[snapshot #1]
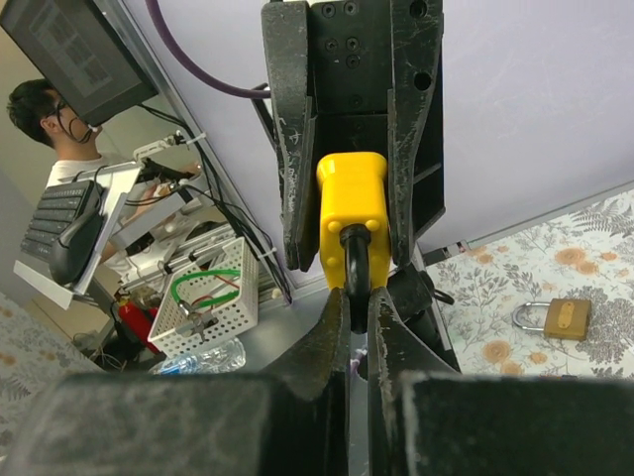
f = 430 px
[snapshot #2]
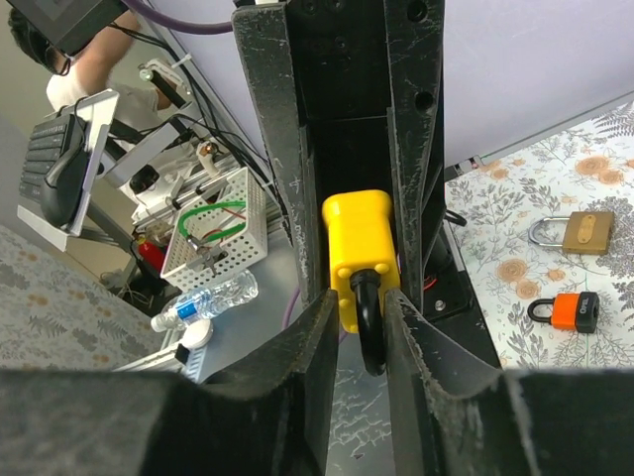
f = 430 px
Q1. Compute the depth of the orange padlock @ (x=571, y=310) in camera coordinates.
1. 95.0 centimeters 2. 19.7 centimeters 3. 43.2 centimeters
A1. 3. 43.2 centimeters

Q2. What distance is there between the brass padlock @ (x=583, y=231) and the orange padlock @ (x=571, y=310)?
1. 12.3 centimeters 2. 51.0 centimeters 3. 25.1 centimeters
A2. 1. 12.3 centimeters

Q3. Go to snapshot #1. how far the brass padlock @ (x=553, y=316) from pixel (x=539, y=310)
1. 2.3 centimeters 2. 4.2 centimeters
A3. 2. 4.2 centimeters

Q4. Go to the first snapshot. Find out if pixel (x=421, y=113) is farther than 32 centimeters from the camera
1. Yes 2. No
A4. 2. No

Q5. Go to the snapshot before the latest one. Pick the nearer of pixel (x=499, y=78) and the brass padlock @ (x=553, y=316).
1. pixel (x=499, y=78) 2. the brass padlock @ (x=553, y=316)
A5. 2. the brass padlock @ (x=553, y=316)

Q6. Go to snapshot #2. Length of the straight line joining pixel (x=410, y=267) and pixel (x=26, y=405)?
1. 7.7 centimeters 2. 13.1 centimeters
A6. 2. 13.1 centimeters

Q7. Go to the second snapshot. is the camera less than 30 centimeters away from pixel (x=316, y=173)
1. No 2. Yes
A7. 2. Yes

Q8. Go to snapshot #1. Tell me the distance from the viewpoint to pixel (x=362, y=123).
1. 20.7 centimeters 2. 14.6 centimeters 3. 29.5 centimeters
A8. 1. 20.7 centimeters

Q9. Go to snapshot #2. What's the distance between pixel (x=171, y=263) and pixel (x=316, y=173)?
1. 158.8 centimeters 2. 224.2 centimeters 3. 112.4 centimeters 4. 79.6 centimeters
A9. 4. 79.6 centimeters

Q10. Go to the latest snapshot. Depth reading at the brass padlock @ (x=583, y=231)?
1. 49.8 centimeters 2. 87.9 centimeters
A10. 1. 49.8 centimeters

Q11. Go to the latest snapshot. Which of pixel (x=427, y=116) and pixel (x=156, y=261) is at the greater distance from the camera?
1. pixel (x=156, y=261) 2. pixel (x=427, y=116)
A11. 1. pixel (x=156, y=261)

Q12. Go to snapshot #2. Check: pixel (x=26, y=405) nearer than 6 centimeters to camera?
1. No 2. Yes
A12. 2. Yes

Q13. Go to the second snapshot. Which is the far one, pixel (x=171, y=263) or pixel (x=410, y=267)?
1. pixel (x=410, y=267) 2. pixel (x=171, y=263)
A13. 2. pixel (x=171, y=263)

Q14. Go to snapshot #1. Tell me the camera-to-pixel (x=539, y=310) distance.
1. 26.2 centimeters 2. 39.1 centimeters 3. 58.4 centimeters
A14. 3. 58.4 centimeters

